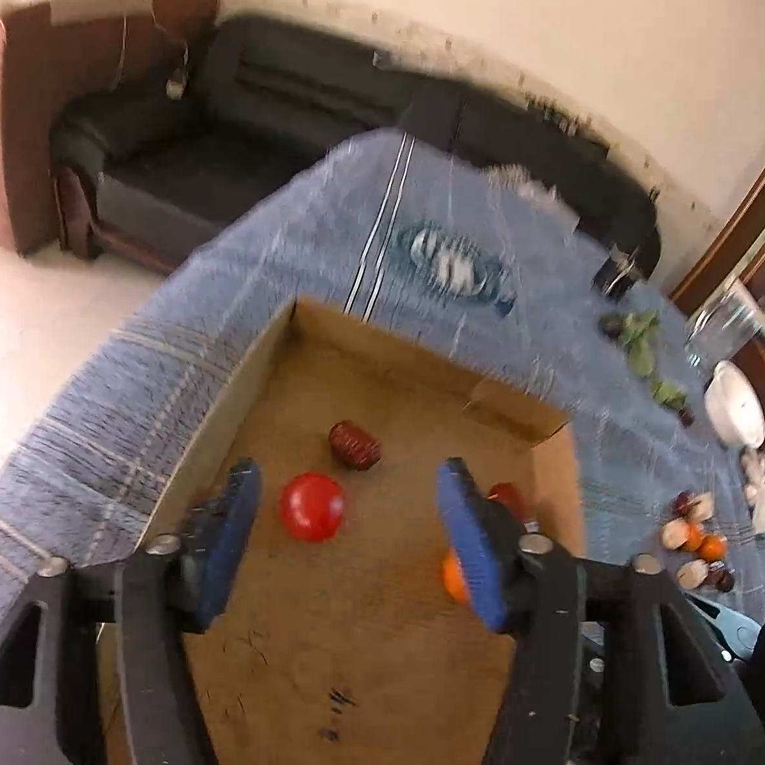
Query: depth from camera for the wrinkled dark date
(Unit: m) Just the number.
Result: 0.206
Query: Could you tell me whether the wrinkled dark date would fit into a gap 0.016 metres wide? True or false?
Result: false
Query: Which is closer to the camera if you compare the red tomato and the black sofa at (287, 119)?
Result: red tomato
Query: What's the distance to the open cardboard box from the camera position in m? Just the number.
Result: 0.187
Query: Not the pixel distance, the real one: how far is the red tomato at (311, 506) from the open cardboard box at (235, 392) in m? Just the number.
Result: 0.065
